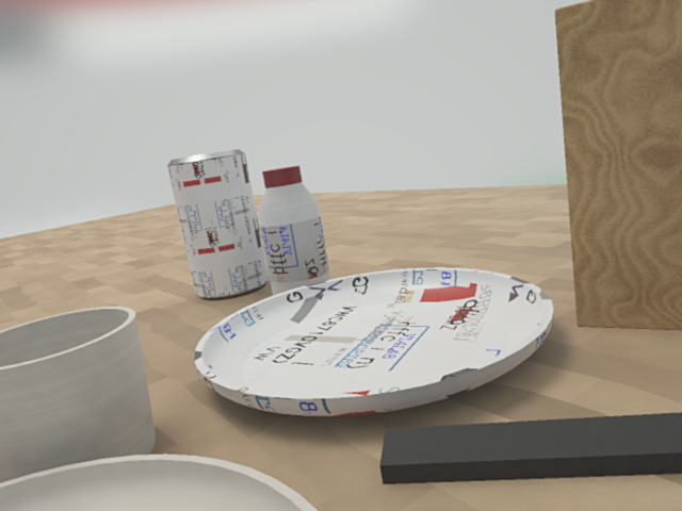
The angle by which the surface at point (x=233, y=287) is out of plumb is 1 degree.
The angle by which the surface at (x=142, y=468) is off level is 81 degrees.
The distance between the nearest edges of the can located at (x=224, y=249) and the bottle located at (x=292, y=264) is 0.8 in.
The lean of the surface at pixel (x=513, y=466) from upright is 0 degrees.
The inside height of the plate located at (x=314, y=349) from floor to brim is 0.7 in.
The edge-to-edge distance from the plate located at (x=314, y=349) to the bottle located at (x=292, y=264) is 1.3 in.
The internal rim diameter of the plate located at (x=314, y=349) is 7.2 in.
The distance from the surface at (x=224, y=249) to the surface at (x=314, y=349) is 6.8 in.
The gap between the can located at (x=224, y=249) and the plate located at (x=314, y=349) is 3.5 in.
